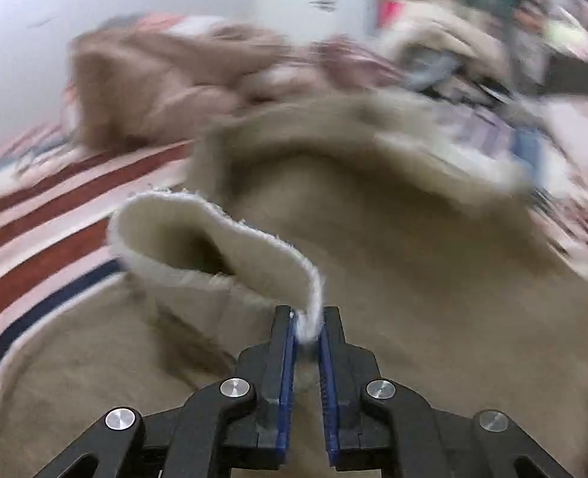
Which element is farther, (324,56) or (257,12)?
(257,12)

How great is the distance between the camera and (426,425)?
2.48 inches

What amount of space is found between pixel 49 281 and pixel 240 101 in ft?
2.587

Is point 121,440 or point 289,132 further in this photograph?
point 289,132

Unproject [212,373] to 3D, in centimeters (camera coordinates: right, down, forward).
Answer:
(-6.2, 10.1, 26.0)

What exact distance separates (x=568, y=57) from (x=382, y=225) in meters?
1.385

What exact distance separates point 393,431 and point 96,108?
803 mm

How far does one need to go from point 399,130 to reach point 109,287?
32.2cm

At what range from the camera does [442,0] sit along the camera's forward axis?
218.9cm

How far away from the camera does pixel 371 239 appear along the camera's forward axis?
285mm

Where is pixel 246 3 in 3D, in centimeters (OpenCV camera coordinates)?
(-49.0, -235.7, 313.6)

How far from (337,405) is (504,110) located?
4.173 feet

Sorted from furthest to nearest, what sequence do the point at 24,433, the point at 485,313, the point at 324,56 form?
1. the point at 324,56
2. the point at 485,313
3. the point at 24,433

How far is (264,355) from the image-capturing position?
0.092 metres

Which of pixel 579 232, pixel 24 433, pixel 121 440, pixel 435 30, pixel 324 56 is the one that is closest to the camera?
pixel 121 440

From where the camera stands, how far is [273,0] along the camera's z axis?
9.934 feet

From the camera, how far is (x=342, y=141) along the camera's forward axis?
0.901ft

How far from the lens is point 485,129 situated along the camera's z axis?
2.968ft

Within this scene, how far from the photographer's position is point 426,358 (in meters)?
0.257

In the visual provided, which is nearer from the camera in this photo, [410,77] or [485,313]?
[485,313]

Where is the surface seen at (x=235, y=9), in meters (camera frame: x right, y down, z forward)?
(-0.582, -2.220, 3.036)

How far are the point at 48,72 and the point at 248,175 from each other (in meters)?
2.343

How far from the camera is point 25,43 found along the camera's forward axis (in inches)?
61.49
